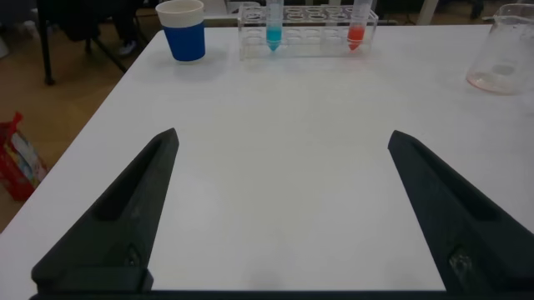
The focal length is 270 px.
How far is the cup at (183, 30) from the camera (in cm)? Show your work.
True span ≈ 6.4 cm
Edges: (164, 31), (204, 29)
Apparent span = √((204 - 164)² + (31 - 29)²) = 40 px
Distance = focal length · true span / apparent span = 270 · 6.4 / 40 = 43.2 cm
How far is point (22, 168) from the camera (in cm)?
103.8
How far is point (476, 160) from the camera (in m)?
0.303
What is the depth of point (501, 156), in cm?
30.7
